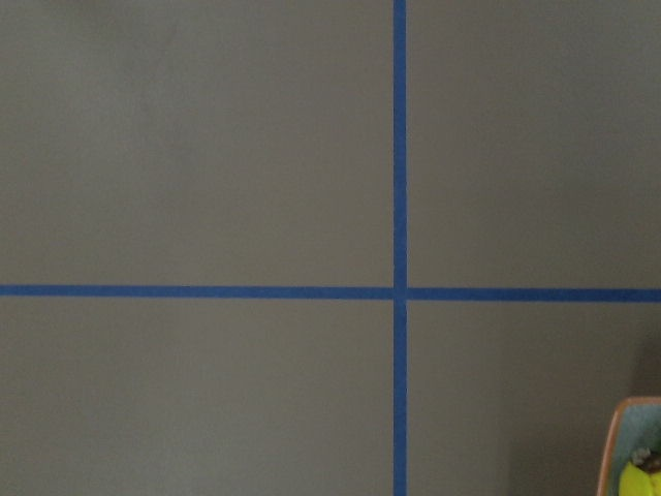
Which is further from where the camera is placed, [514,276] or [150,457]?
[150,457]

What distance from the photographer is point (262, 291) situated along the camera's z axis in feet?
1.28

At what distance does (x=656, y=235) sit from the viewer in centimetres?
34.8

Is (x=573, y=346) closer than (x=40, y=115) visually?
Yes

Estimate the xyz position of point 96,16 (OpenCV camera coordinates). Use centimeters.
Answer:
(-20.8, -20.9, 42.5)

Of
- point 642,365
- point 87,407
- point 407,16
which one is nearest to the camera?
point 642,365

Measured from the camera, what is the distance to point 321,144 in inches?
15.32

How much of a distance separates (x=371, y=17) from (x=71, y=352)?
38.0 centimetres

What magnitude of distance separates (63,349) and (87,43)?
0.889 feet

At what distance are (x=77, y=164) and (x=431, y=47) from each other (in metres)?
0.32

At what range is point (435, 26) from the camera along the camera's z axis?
0.38 m

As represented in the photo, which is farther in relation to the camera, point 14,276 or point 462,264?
point 14,276

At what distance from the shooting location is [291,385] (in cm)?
38.5

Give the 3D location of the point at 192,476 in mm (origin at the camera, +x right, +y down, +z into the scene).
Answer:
(-114, 187, 395)

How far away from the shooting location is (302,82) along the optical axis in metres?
0.39

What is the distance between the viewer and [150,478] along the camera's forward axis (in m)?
0.40

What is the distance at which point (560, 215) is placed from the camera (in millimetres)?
359

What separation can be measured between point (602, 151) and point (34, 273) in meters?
0.48

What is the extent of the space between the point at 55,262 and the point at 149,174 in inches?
4.58

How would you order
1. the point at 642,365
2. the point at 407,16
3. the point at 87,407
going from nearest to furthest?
the point at 642,365 < the point at 407,16 < the point at 87,407

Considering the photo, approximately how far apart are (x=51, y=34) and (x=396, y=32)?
31.0cm

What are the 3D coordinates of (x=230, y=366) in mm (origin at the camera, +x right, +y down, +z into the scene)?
(-82, 95, 394)

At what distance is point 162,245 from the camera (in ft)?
1.33
